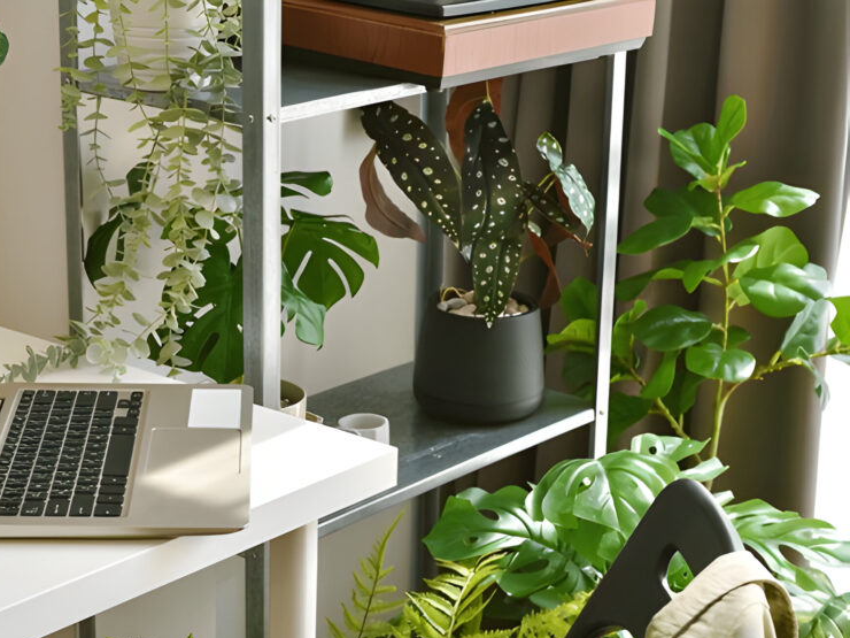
i need the depth for the laptop keyboard
Answer in meters.
1.55
I'm trying to figure out how much farther back the black ceramic pot near (479, 366) is than the open laptop near (33, 423). Any idea? Answer in meters.
0.47
From this vantage point, how far off is pixel (85, 532)? Answer in meters.
1.44
If I'm looking through this camera, how far away is pixel (423, 66)? Answer in meters.
1.74
How far into the scene is pixel (596, 18), counting from the camera? Answer in meters.
1.89
Please report the distance between the lens and pixel (174, 23). Answer in meters.
1.70
